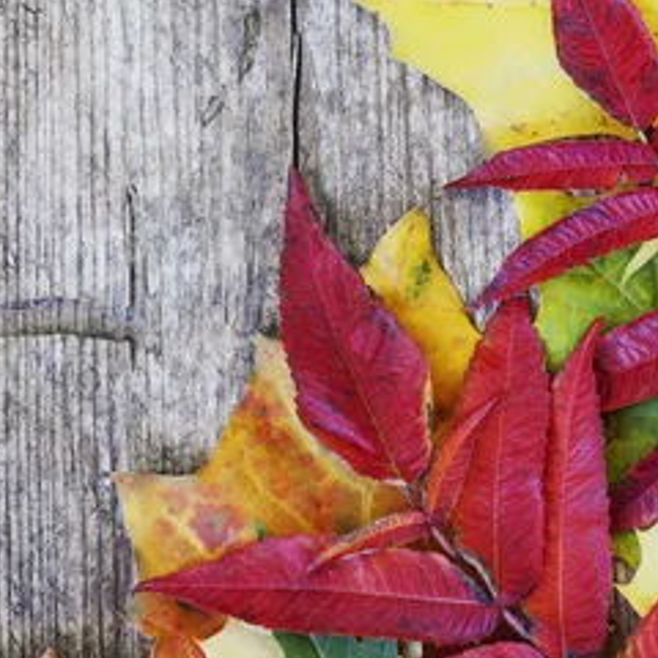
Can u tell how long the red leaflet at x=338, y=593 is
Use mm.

around 82 mm

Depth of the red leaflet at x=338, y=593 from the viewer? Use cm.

Approximately 59.1 cm.

